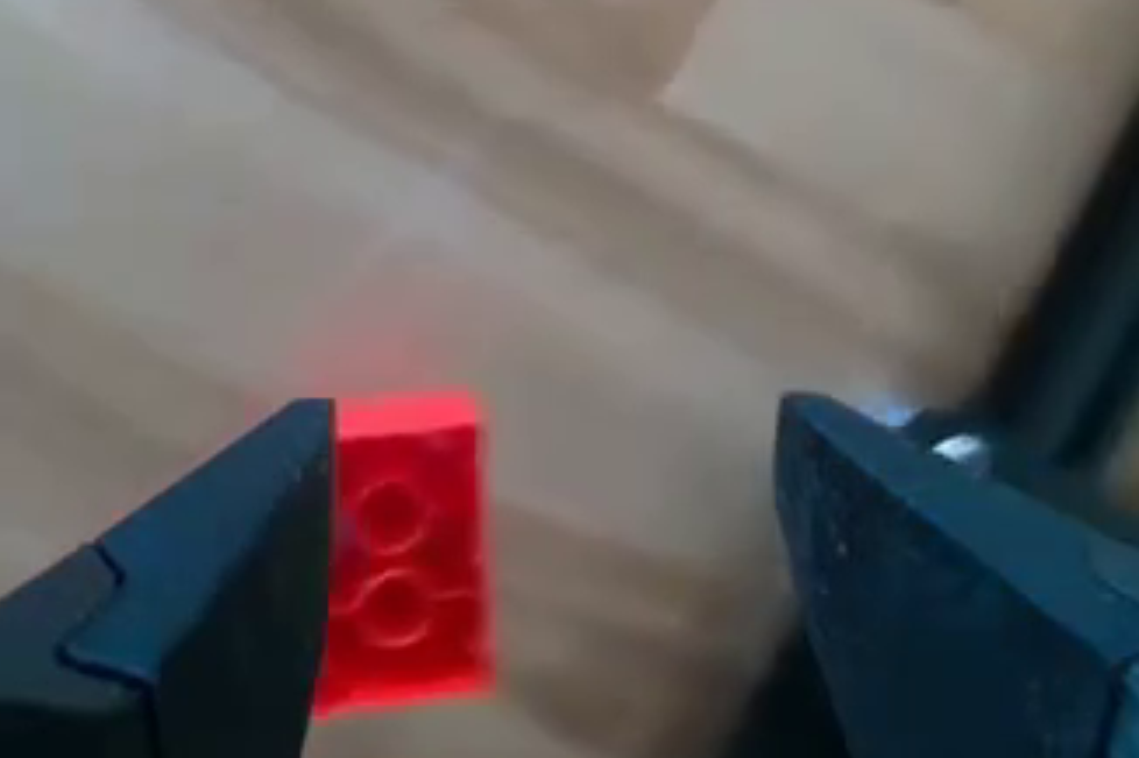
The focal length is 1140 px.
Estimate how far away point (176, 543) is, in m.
0.074
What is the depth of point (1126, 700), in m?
0.059
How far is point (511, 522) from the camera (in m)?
0.217
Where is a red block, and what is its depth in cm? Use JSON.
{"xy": [403, 532], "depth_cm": 18.8}
